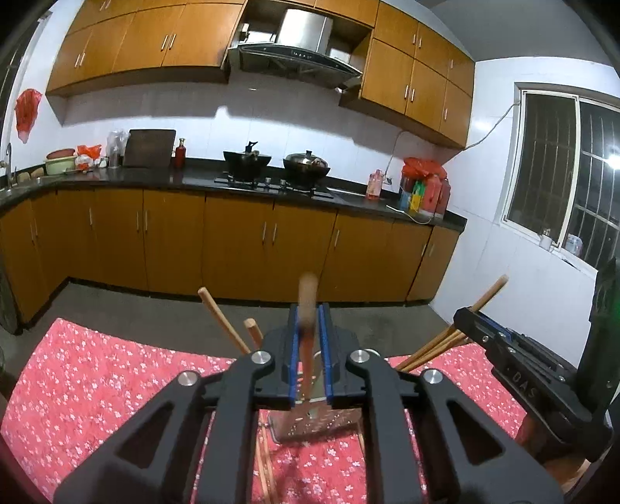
Prompt: Please compare the spot at pixel 398,199 and the spot at pixel 212,162 and say which is nearer to the camera.
Response: Pretty sure it's the spot at pixel 212,162.

Prompt: what is distance of the spot at pixel 328,124 to the camera
(Unit: feet)
Response: About 5.4 ft from the camera.

Prompt: Which is nearer in depth, the spot at pixel 283,209 or the spot at pixel 412,186?
Response: I'd say the spot at pixel 283,209.

Prompt: Can you estimate how far the spot at pixel 212,162 is from the spot at pixel 409,145? (Unit: feet)
Response: Estimated: 5.5 ft.

Prompt: please estimate depth for the spot at pixel 235,317
(Unit: feet)
Response: 4.5 ft from the camera.

Prompt: In this picture, how far from the camera is the spot at pixel 409,145? (Unit: feet)
Response: Approximately 6.1 ft.

Prompt: Can you measure the spot at pixel 283,209 to the spot at pixel 398,199? (Unit: feet)
Response: Estimated: 4.1 ft.

